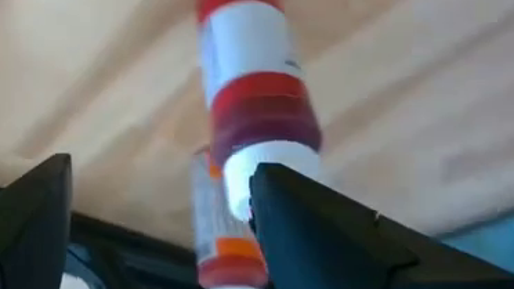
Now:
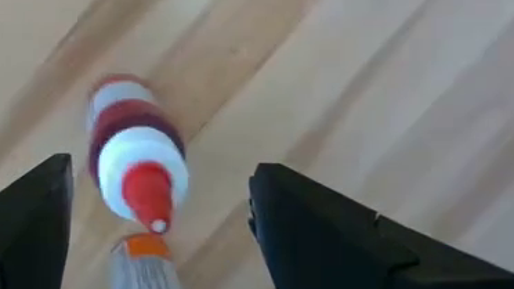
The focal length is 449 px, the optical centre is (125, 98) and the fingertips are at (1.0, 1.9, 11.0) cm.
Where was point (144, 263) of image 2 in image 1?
[221, 191]
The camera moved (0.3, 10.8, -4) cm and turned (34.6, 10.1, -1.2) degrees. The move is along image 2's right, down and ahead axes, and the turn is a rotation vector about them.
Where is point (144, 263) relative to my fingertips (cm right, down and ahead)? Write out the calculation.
Same point in image 1: (221, 191)
Lens distortion: small
With the camera's turn undone = (221, 191) rotated by (-34.6, -10.1, 1.2) degrees = (154, 562)
Disparity in y = 562 − 263 = 299 px
Pixels from centre = 562 − 98 = 464 px
Depth = (focal length × move down − pixels from centre × move ahead) ÷ disparity = (449 × 10.8 − 464 × (-4)) ÷ 299 = (4849.2 − (-1856)) ÷ 299 = 6705.2 ÷ 299 = 22.4 cm
Right of the camera = (x − centre x) × depth ÷ focal length = (144 − 125) × 22.4 ÷ 449 = 0.9 cm
Down from the camera = (y − centre y) × depth ÷ focal length = (263 − 98) × 22.4 ÷ 449 = 8.2 cm
Offset = (right, down, depth) − fingertips = (0.9, 8.2, 22.4) − (1.0, 1.9, 11.0) = (-0.1, 6.3, 11.4) cm
Between the fingers? no
